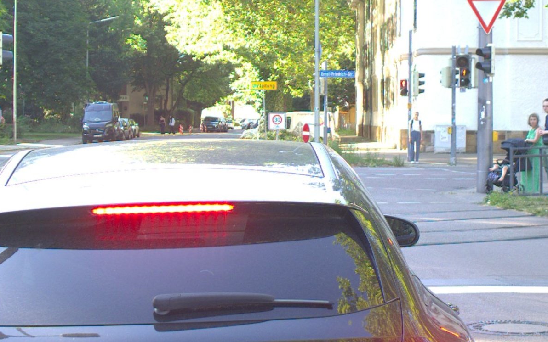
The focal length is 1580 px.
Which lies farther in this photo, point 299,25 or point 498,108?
point 299,25

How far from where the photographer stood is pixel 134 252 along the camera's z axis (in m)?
4.11

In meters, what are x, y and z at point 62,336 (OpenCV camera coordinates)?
(-0.51, 0.40, 3.78)

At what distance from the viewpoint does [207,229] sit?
4.10 meters

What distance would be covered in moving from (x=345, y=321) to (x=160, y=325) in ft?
1.57

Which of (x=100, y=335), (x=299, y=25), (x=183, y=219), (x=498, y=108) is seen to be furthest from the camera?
(x=299, y=25)

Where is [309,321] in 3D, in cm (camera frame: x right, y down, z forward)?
(9, 36, 385)

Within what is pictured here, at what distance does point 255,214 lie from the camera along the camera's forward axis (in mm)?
4100

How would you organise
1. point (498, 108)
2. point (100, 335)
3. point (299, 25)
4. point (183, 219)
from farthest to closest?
point (299, 25) → point (498, 108) → point (183, 219) → point (100, 335)

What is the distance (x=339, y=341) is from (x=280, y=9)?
62.7 meters

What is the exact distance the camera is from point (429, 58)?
6082 centimetres

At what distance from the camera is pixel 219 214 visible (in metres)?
4.07

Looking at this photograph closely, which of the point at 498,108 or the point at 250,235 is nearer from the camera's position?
the point at 250,235

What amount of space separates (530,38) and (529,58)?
75 centimetres

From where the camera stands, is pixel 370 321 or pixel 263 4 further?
pixel 263 4

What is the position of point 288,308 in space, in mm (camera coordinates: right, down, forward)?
(35, 327, 3765)

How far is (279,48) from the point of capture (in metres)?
62.7

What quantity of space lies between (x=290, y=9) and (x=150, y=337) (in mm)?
63388

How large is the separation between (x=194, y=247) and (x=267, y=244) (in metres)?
0.19

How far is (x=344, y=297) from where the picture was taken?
3886mm

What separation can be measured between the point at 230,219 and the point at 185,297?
0.36m

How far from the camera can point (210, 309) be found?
3882 millimetres

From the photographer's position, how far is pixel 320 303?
3.89 metres
